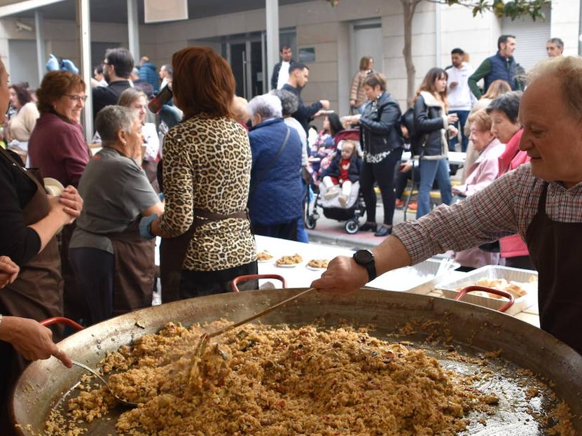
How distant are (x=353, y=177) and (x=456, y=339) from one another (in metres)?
6.96

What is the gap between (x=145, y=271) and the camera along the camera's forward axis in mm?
3851

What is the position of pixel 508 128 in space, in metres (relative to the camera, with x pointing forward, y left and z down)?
(4.39, -1.40, -0.58)

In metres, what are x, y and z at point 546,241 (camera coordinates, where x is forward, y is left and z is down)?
(1.95, -0.73, 0.07)

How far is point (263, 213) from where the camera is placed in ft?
17.0

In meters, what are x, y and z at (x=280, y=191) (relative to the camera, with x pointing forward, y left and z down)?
(5.13, 0.08, -0.20)

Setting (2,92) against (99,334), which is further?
(2,92)

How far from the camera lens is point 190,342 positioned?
2.00 meters

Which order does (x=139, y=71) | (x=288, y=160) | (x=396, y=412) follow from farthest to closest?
(x=139, y=71)
(x=288, y=160)
(x=396, y=412)

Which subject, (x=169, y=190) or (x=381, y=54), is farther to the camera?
(x=381, y=54)

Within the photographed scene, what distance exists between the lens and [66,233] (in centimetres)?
434

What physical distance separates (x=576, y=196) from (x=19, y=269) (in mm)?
1776

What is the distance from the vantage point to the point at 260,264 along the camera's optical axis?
4079 mm

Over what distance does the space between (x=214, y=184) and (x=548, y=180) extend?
1.62 meters

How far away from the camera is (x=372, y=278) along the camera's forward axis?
213 cm

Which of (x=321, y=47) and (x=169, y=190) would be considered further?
(x=321, y=47)

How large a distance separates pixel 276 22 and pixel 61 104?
19.0 feet

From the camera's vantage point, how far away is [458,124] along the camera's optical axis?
9.77 metres

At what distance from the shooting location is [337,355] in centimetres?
187

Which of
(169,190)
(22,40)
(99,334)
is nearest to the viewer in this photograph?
(99,334)

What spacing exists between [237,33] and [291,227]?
1159cm

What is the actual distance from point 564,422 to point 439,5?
1130 centimetres

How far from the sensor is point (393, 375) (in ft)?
5.84
